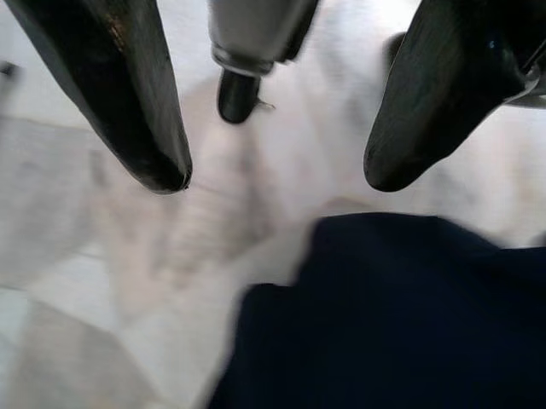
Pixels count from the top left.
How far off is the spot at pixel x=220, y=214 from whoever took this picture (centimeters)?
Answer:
64.3 centimeters
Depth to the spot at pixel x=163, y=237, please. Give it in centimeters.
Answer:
64.8 centimeters
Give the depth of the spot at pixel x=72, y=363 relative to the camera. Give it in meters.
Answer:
0.828 meters
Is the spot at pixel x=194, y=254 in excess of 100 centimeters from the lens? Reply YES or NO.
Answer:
NO
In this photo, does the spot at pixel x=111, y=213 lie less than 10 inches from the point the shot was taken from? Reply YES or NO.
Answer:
NO
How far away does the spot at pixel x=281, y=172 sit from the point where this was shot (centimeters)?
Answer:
63.3 centimeters
